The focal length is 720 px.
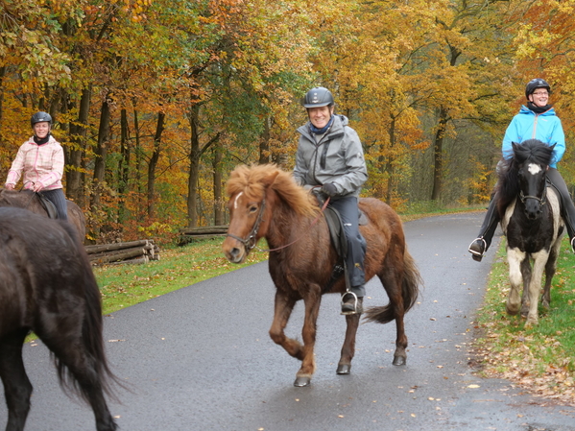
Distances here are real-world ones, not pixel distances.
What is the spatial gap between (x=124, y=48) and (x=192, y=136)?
527 inches

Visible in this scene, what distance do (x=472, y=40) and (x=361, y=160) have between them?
36925 millimetres

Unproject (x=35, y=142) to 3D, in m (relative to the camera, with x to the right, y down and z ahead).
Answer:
(-3.89, -1.13, 11.18)

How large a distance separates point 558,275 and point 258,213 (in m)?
7.83

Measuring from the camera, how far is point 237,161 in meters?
38.7

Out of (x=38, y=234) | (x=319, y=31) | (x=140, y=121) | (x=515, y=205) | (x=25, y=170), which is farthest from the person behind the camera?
(x=140, y=121)

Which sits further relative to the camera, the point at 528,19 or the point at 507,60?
the point at 507,60

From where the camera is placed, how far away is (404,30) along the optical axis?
34738 millimetres

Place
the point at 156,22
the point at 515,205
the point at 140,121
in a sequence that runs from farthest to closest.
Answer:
the point at 140,121 → the point at 156,22 → the point at 515,205

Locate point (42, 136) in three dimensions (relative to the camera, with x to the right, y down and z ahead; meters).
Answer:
(-3.76, -1.21, 11.13)

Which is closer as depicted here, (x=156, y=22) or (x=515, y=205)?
(x=515, y=205)

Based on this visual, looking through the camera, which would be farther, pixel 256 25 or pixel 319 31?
pixel 319 31

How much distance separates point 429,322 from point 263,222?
421 centimetres

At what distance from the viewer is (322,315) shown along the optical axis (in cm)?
1029

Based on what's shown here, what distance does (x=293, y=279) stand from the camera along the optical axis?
6.67 metres

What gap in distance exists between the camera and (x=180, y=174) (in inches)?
1485

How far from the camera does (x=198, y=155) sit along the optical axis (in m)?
32.4

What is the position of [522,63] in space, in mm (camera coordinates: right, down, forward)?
(9486, -6118, 29067)

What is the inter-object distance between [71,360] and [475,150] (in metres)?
49.5

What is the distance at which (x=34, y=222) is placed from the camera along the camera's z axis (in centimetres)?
512

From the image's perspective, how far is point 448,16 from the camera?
34.8 meters

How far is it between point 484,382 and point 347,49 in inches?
1053

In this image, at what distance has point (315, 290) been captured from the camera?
6.77 meters
